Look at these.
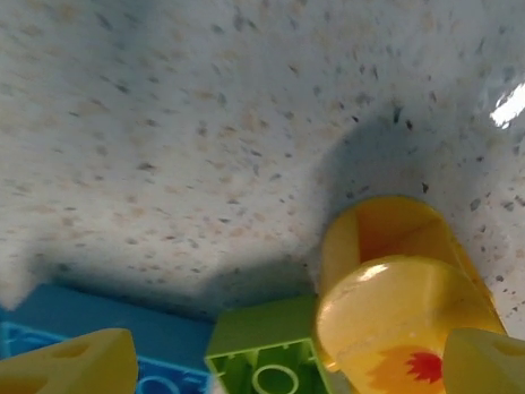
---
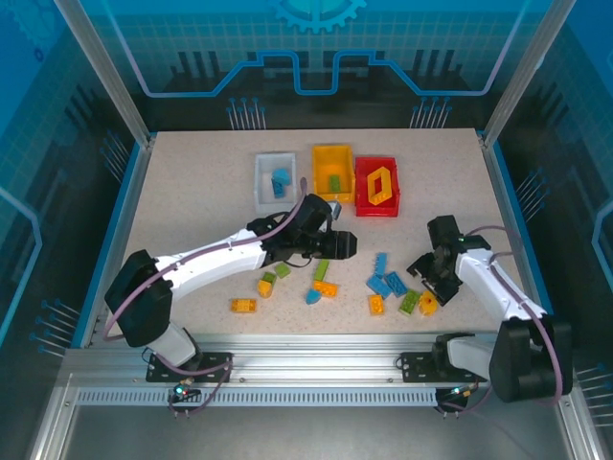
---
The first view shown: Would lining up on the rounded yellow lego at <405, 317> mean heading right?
yes
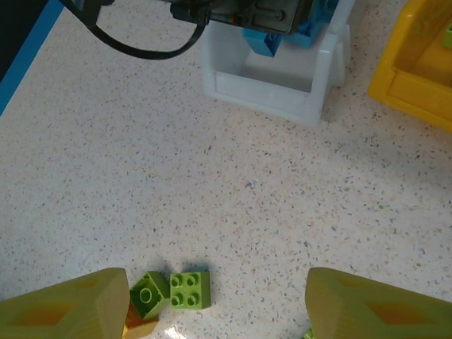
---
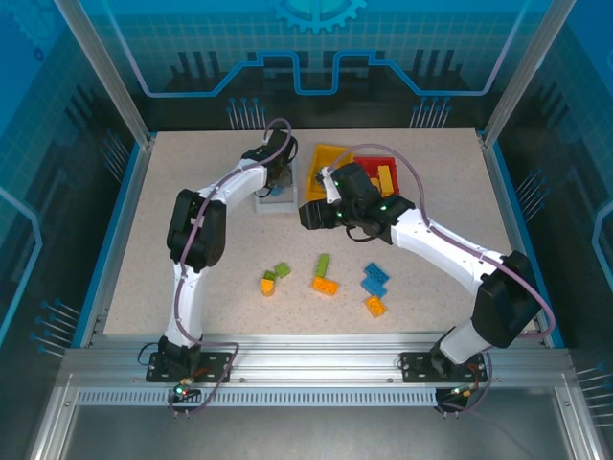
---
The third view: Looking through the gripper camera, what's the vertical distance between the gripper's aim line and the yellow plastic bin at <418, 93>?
up by 0.9 inches
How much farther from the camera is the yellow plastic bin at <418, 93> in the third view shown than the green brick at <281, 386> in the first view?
3.7 inches
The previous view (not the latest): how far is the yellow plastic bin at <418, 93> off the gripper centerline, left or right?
right by 5.8 inches
